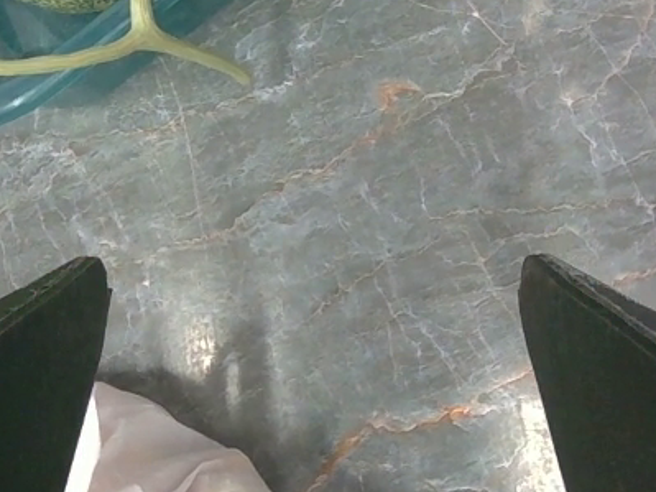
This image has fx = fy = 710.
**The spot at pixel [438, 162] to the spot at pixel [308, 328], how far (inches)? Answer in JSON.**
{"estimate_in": 3.9}

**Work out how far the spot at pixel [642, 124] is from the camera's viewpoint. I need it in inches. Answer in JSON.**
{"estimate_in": 12.3}

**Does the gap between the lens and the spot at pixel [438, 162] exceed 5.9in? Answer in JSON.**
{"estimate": true}

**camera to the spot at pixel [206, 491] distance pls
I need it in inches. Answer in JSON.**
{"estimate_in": 10.9}

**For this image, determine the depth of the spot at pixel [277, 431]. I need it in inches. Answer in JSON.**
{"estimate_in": 13.2}

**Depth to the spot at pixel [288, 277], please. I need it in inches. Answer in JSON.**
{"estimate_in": 13.4}

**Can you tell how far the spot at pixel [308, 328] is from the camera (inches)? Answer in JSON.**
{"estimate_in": 13.2}

